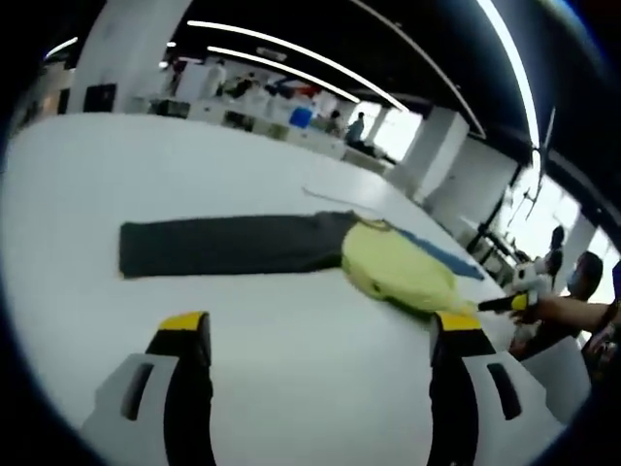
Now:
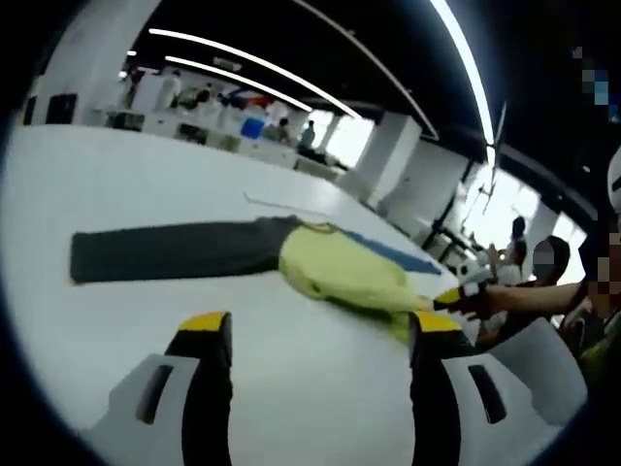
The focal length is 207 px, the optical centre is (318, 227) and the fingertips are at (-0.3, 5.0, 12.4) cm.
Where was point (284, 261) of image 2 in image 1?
[347, 259]
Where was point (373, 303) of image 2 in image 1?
[428, 306]
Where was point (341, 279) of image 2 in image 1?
[396, 279]
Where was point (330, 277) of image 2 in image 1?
[388, 277]
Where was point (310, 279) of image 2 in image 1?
[371, 278]
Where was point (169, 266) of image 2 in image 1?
[227, 261]
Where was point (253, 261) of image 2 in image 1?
[315, 258]
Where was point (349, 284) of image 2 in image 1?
[405, 286]
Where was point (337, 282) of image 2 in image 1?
[394, 282]
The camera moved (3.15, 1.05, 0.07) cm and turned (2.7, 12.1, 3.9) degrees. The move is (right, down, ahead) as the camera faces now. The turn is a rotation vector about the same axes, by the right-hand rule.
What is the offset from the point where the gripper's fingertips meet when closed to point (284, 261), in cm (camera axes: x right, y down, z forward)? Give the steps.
In image 1: (347, 259)
Lens distortion: small
Without the rotation = (347, 259) rotated by (-2.7, -12.1, -3.9) degrees = (306, 268)
Disparity in x = 306 - 284 = 22 px
Pixels from centre = 306 - 318 = -12 px
Depth = (focal length × move right - pixels from centre × move ahead) / disparity = (207 × 3.15 - (-12) × 0.07) / 22 = (652.05 - (-0.84)) / 22 = 652.89 / 22 = 29.7 cm
Right of the camera = (x - centre x) × depth / focal length = (284 - 318) × 29.7 / 207 = -4.9 cm
Down from the camera = (y - centre y) × depth / focal length = (261 - 227) × 29.7 / 207 = 4.9 cm
Offset = (right, down, depth) - fingertips = (-4.9, 4.9, 29.7) - (-0.3, 5.0, 12.4) = (-4.6, -0.1, 17.3) cm
Between the fingers? no
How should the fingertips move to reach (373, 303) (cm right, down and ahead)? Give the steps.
In image 1: (428, 306)
Lens distortion: too large to triangulate
Depth by eye ≈ 27.1 cm
Right of the camera ≈ 7.8 cm
Down from the camera ≈ 10.7 cm
Offset = (right, down, depth) - fingertips = (7.8, 10.7, 27.1) - (-0.3, 5.0, 12.4) = (8.1, 5.7, 14.7) cm
Between the fingers? no
